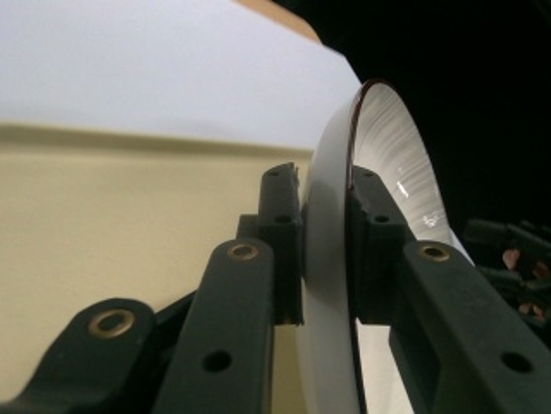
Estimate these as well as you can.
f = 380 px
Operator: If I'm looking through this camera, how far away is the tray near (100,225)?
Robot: It's about 17.8 cm away.
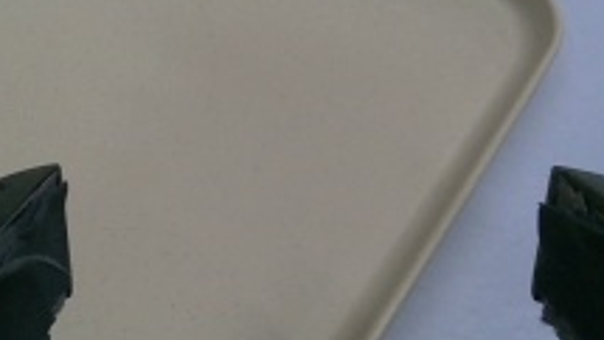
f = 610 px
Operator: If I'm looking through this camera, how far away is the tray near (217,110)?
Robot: It's about 19.6 cm away.
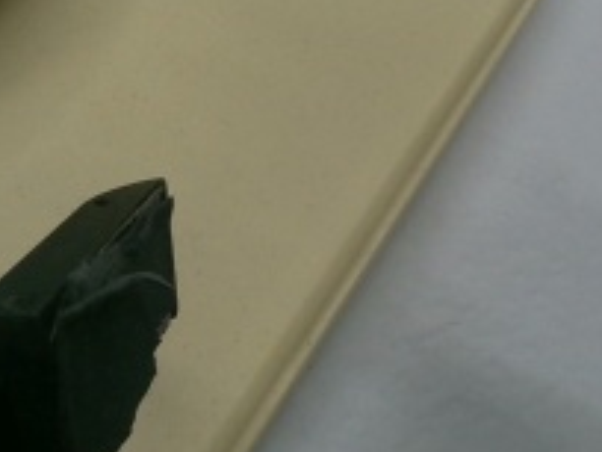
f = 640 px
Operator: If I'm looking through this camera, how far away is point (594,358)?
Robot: It's about 14.7 cm away.
